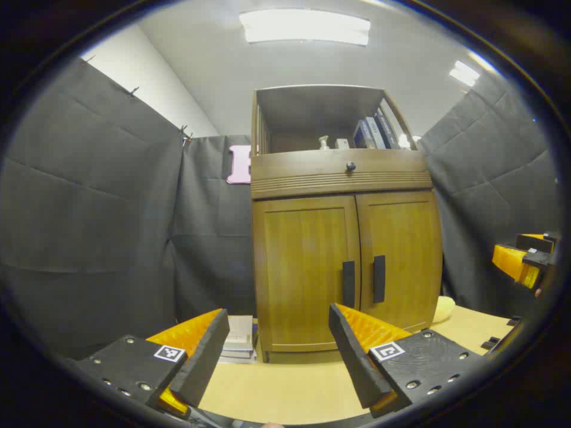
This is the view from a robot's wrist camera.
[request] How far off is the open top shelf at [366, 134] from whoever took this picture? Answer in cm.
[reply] Roughly 73.8 cm from the viewpoint.
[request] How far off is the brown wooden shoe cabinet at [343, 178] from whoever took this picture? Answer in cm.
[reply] Roughly 54.5 cm from the viewpoint.
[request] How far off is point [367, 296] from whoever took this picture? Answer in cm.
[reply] Roughly 44.4 cm from the viewpoint.
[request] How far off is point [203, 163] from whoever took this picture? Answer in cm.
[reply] Roughly 136.6 cm from the viewpoint.
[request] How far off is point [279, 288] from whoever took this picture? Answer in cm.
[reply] Roughly 50.7 cm from the viewpoint.
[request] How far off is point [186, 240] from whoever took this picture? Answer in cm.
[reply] Roughly 111.3 cm from the viewpoint.
